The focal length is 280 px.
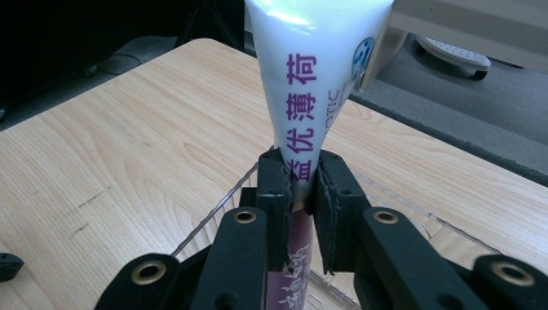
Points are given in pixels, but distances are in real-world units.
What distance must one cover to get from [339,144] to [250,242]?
0.257m

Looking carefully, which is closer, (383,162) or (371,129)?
(383,162)

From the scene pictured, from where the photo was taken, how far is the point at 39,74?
3.792ft

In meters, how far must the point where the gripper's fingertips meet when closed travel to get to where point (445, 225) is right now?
0.067

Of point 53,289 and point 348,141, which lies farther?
point 348,141

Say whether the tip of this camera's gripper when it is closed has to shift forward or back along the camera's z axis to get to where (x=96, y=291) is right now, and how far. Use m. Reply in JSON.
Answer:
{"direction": "forward", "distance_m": 0.086}

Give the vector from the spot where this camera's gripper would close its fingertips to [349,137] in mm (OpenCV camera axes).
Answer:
(76, -26, 201)

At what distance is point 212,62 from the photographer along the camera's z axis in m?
0.401

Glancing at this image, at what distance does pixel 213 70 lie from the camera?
390 mm

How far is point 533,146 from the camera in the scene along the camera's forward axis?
46.82 inches

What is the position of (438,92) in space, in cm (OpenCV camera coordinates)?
(83.7, -31.7, 141.4)

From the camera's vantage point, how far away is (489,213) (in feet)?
0.841

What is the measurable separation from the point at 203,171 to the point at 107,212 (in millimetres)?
88

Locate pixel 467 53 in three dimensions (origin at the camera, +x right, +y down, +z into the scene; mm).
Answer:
(1013, -530, 1456)

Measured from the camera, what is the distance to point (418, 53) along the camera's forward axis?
1.667 metres

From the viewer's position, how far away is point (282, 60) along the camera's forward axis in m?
0.073

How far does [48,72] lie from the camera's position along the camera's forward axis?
117.9 cm

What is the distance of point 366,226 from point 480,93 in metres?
1.736

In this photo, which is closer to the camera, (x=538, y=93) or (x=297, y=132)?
(x=297, y=132)

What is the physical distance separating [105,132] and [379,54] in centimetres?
132.6

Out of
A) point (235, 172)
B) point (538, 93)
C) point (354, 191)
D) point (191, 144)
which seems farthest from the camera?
point (538, 93)

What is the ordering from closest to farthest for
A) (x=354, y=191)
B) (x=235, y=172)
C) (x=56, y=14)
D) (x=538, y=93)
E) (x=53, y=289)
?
(x=354, y=191) → (x=53, y=289) → (x=235, y=172) → (x=56, y=14) → (x=538, y=93)

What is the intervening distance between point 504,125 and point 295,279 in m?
1.572

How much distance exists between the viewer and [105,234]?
0.226m

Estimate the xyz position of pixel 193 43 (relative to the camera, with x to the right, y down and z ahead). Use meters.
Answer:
(-0.125, -0.173, 0.435)

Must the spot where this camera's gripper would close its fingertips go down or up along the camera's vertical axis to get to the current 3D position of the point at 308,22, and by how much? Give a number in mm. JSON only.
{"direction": "up", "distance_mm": 39}

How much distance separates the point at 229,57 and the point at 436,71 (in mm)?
1522
